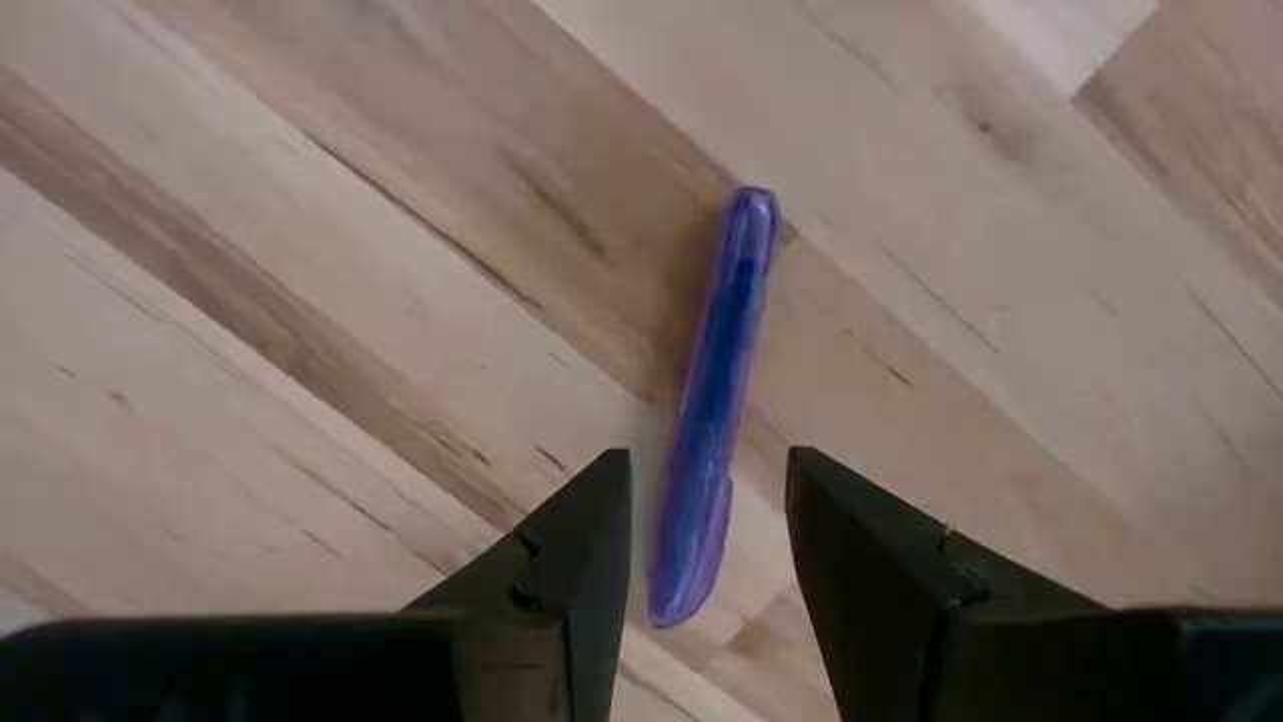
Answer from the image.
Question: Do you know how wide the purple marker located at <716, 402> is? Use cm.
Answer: 1.1 centimeters.

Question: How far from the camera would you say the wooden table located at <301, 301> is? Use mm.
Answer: 132 millimeters.

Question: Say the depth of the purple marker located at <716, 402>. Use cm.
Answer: 12.4 centimeters.

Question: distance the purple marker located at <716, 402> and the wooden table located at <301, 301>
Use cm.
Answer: 8.7 centimeters.

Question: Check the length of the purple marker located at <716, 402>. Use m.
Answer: 0.092 meters.

